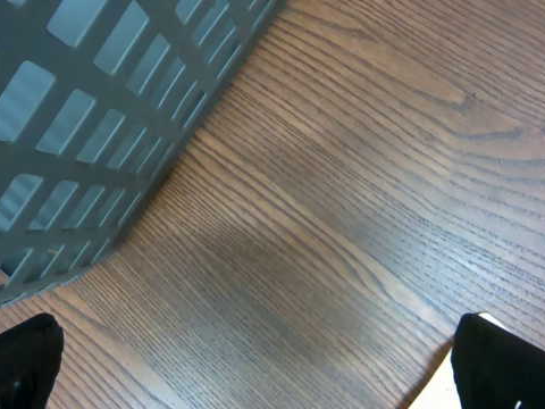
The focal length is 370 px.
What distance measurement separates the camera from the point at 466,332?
8.8 cm

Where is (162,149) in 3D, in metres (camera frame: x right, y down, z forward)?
(-0.065, -0.033, 0.215)

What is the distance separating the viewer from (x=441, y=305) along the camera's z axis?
23.9 cm

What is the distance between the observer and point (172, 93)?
0.183 m

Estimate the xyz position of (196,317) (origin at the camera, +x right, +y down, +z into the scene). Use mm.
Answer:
(-55, 81, 261)

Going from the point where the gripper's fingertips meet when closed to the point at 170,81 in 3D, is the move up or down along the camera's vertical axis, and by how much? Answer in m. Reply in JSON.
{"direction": "up", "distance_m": 0.094}

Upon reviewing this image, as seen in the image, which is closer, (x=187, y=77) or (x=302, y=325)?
(x=187, y=77)

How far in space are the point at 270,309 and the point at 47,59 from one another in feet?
0.656

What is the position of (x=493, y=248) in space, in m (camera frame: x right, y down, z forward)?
(0.138, 0.027, 0.238)

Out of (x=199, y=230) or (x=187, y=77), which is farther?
(x=199, y=230)

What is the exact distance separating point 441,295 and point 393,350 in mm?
46

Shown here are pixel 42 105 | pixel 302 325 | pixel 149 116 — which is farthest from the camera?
pixel 302 325

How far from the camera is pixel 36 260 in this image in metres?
0.166

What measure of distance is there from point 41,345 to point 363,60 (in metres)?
0.252

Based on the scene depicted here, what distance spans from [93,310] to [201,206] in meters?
0.117

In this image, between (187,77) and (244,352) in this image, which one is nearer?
(187,77)

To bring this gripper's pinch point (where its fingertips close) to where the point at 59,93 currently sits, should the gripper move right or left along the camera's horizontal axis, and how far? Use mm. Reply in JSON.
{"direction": "left", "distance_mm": 63}

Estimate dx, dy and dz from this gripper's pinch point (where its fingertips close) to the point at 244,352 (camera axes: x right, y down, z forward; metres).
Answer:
(-0.013, 0.069, 0.160)

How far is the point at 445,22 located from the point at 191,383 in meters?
0.305

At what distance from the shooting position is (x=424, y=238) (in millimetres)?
244

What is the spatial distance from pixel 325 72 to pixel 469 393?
225mm

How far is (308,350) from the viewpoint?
0.248 meters

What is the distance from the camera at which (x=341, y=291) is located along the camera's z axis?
0.249 m

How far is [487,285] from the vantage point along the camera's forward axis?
0.775 feet

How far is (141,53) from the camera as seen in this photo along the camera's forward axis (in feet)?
0.467

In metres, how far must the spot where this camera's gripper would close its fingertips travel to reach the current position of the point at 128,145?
0.123

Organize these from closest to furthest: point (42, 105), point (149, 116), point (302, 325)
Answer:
point (42, 105)
point (149, 116)
point (302, 325)
